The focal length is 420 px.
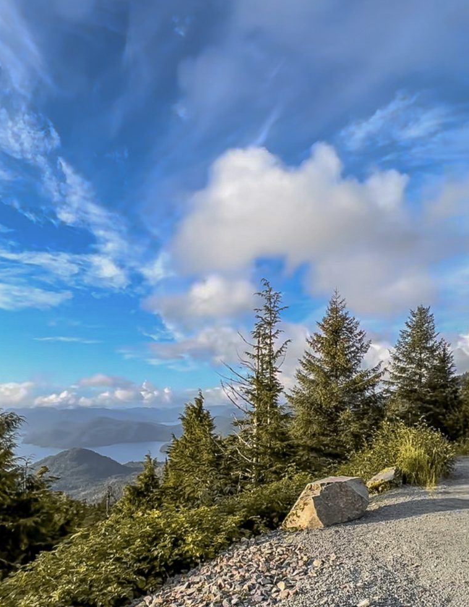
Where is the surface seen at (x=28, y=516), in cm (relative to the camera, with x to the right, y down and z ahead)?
(-286, 297, 579)

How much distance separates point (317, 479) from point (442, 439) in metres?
2.95

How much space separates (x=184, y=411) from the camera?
2000 cm

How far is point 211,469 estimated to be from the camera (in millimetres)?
12262

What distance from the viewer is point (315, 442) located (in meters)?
13.8

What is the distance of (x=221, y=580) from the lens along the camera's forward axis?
3580 millimetres

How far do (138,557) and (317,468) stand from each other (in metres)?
8.50

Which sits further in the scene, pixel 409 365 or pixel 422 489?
pixel 409 365

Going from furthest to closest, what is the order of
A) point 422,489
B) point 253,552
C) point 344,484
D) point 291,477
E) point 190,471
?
point 190,471, point 291,477, point 422,489, point 344,484, point 253,552

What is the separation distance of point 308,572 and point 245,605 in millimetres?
766

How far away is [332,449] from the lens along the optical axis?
13759mm

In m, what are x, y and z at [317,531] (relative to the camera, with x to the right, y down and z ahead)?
(0.93, 2.58, 4.71)

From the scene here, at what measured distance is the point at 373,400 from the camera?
49.0ft

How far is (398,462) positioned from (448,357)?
13190 millimetres

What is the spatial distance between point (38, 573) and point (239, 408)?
8776 mm

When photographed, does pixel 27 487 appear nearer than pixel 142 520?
No

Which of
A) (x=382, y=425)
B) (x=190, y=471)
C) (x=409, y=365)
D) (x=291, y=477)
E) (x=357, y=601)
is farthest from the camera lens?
(x=409, y=365)

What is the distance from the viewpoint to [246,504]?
5355 millimetres

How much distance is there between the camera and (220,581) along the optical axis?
11.6ft

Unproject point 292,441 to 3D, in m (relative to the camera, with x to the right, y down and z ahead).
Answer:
(1.63, 3.91, 11.76)

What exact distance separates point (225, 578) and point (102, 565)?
115 cm

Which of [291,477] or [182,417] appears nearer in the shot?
[291,477]

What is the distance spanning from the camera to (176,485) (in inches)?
641
